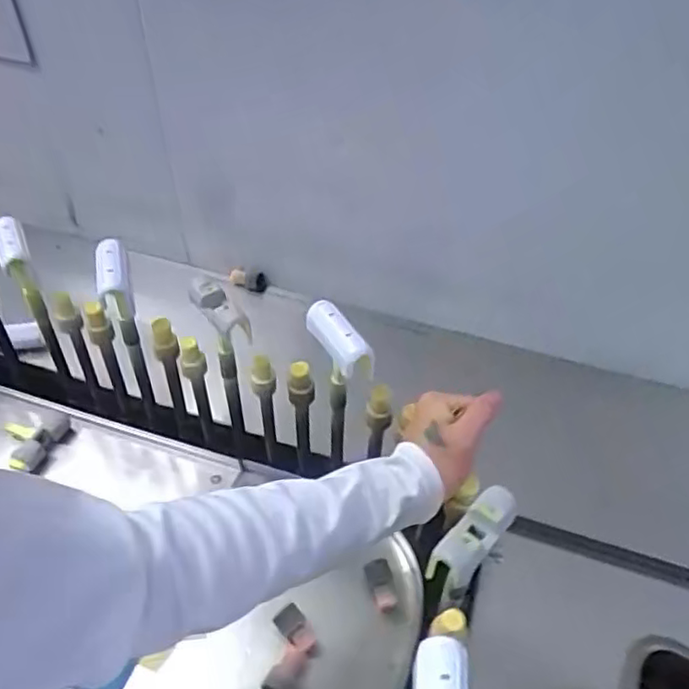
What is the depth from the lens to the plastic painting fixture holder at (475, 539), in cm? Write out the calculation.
Opposite edges: (513, 494), (440, 604)
True span parallel to the image plane ≈ 9.1 cm
Span in the image = sqrt((513 - 440)^2 + (604 - 494)^2) = 132 px
Focal length ≈ 660 px
Depth = focal length * true span / span in the image = 660 * 9.1 / 132 = 45.5 cm
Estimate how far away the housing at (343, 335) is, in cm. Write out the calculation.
Opposite edges: (313, 303), (370, 378)
True span parallel to the image plane ≈ 8.3 cm
Span in the image = sqrt((370 - 313)^2 + (378 - 303)^2) = 94 px
Depth = focal length * true span / span in the image = 660 * 8.3 / 94 = 58.3 cm
